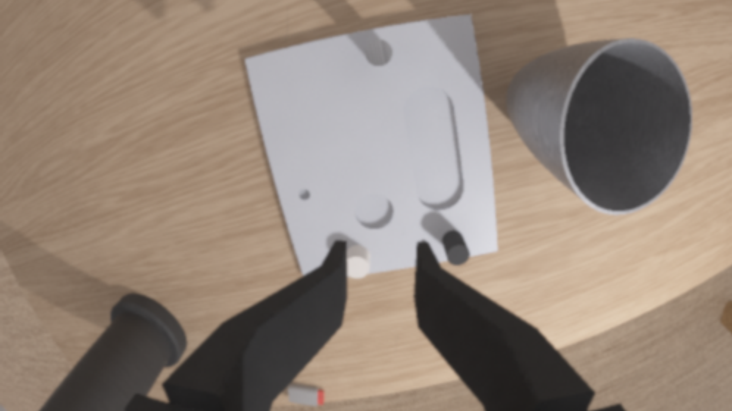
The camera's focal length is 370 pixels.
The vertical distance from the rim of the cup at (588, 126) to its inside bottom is 10.8 cm.
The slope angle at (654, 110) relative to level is 87 degrees.
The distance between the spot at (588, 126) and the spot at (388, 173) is 14.6 cm.
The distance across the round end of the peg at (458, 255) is 1.6 cm.
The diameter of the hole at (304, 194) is 0.9 cm.
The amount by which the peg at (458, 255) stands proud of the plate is 2.4 cm.
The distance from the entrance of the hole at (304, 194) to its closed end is 0.4 cm.
